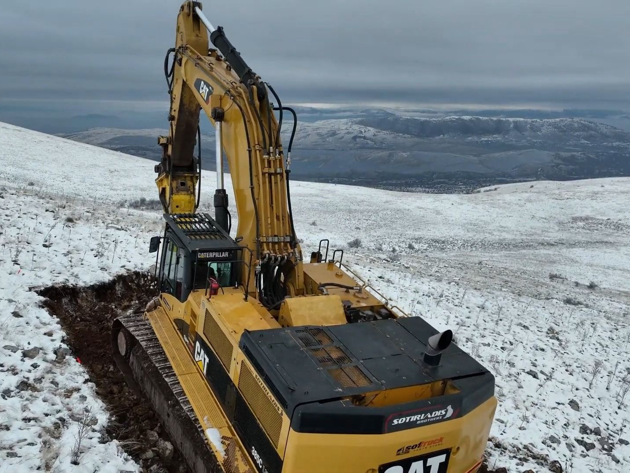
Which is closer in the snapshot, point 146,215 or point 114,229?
point 114,229

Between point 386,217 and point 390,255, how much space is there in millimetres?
10439

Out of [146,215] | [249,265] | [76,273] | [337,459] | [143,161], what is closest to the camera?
[337,459]

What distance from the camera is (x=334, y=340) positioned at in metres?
6.28

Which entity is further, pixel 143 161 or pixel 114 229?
pixel 143 161

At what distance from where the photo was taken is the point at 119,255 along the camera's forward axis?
1361 centimetres

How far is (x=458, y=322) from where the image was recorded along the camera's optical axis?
13322 millimetres

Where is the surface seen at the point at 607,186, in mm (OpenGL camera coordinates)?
(25113, 4302, -44320)

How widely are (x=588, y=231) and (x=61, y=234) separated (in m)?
30.2

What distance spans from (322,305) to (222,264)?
2022mm

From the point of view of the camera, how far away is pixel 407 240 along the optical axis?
1030 inches

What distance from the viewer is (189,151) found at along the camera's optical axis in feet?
34.5

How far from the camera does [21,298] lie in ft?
33.2

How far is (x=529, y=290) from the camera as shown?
18.0 meters

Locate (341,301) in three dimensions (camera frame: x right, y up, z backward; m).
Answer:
(0.40, -0.98, -7.70)

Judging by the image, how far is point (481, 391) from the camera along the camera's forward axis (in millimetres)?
5865

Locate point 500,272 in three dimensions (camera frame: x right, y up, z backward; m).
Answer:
(7.41, -1.44, -20.47)

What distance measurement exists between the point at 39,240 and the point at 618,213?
36.1 meters

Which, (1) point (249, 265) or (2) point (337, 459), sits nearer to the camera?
(2) point (337, 459)

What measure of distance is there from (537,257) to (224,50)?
21.0m

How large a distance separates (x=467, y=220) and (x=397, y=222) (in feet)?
16.4

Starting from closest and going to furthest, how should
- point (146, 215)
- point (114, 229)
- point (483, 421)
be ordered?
point (483, 421) → point (114, 229) → point (146, 215)

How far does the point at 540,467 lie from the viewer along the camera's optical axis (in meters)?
8.63
